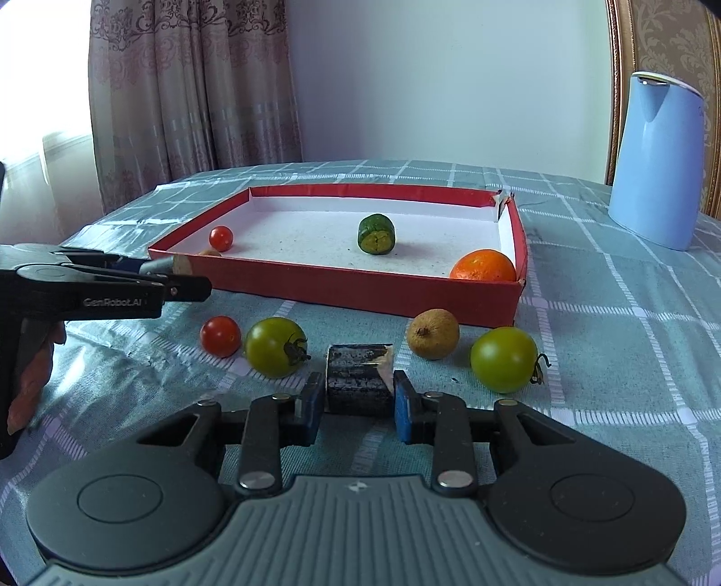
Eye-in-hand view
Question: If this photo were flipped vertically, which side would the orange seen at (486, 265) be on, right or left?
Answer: right

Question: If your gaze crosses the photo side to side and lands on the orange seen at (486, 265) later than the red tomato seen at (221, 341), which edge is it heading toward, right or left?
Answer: right

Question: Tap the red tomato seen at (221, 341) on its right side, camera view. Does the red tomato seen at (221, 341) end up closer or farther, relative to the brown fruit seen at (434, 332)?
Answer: farther

